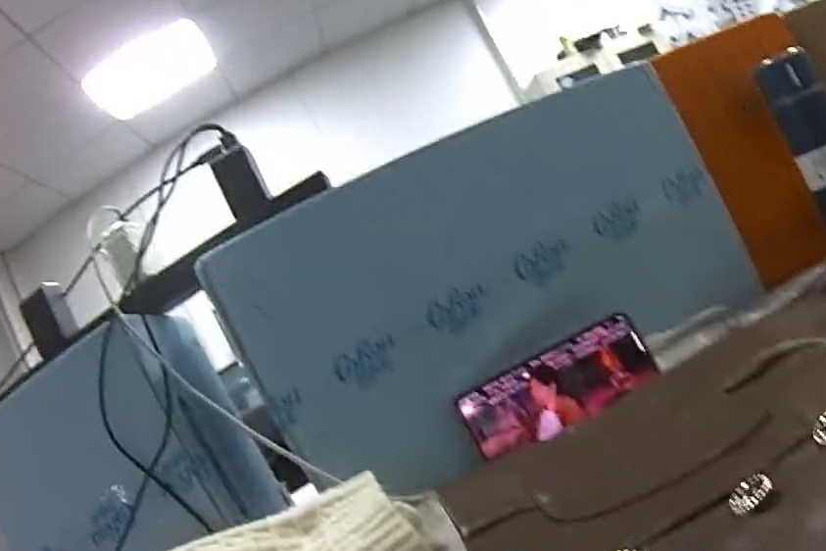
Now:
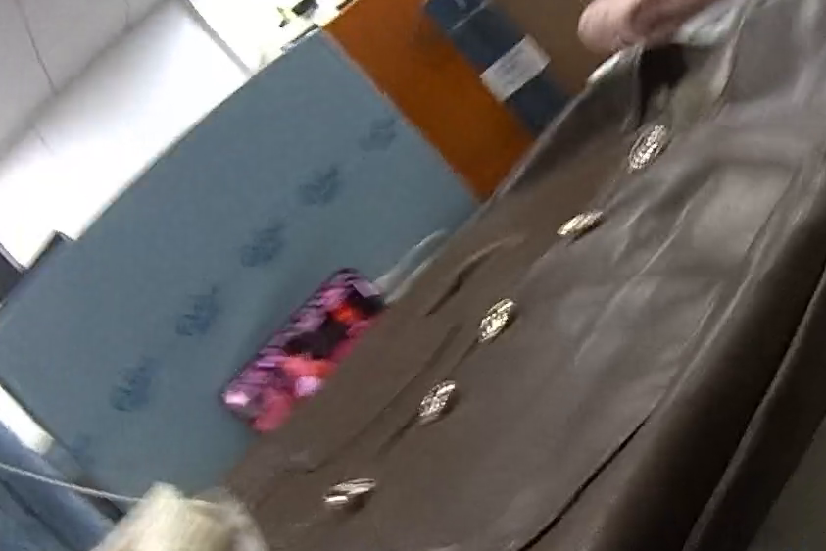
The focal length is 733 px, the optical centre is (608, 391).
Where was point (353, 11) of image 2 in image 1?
[682, 54]
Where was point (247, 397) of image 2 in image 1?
[483, 412]
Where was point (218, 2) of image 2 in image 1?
[504, 16]
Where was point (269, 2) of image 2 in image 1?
[555, 30]
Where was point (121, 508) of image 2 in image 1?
[308, 478]
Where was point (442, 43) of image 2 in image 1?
[763, 115]
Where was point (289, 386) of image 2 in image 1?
[532, 416]
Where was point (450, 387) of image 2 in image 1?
[767, 484]
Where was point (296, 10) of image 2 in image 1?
[578, 45]
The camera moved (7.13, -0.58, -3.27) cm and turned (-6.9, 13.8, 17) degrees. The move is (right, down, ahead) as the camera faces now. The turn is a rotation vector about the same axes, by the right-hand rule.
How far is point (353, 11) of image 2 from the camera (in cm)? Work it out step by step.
In image 1: (682, 54)
Lens distortion: too large to triangulate
Depth ≈ 67.0 cm
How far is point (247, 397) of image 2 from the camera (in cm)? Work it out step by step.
In image 1: (483, 412)
Lens distortion: too large to triangulate
Depth ≈ 56.6 cm
